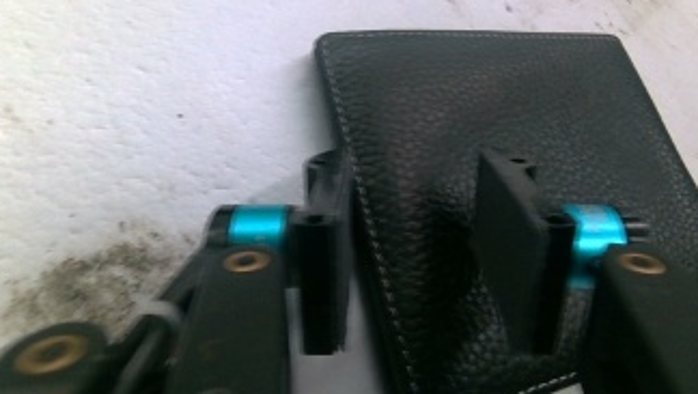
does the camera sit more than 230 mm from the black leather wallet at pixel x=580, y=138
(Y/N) N.
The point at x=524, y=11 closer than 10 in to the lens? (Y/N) Y.
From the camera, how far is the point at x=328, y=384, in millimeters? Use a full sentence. Measured from the camera, the point at x=328, y=384 is 102 mm away.
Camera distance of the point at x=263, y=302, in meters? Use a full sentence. The z-distance from the camera to the point at x=263, y=302 is 0.062 m.
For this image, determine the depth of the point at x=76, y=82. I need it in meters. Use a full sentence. From where the picture was taken, the point at x=76, y=82 is about 0.111 m away.
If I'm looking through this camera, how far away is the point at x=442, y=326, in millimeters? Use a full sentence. The camera sees the point at x=442, y=326 at a depth of 98 mm.
